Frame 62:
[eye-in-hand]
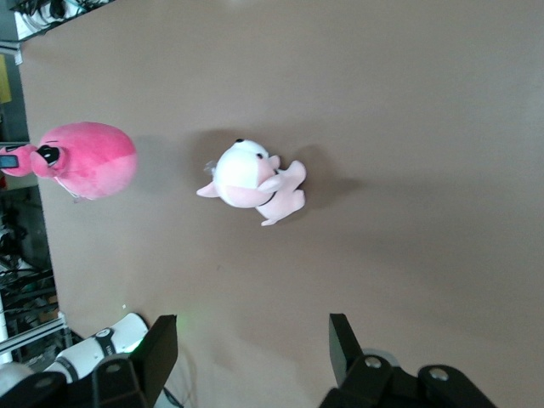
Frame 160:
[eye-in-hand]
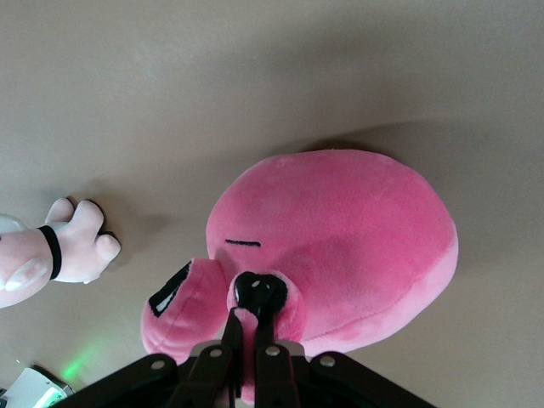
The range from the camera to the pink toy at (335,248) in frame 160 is 17.9 centimeters.
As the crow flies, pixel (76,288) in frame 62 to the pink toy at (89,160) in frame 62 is 96.6 centimeters.
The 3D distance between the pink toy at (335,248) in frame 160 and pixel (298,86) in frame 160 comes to 15.7 centimeters.
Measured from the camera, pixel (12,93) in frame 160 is 41.4 centimeters away.
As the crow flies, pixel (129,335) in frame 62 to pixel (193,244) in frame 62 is 41.6 centimeters.
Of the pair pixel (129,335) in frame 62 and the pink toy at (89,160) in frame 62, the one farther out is pixel (129,335) in frame 62.
